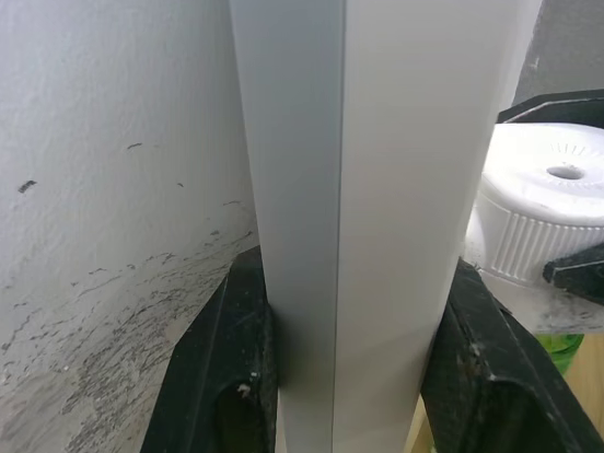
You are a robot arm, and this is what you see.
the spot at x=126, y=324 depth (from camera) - 3.9 inches
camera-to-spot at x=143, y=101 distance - 3.0 inches
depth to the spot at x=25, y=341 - 3.2 inches
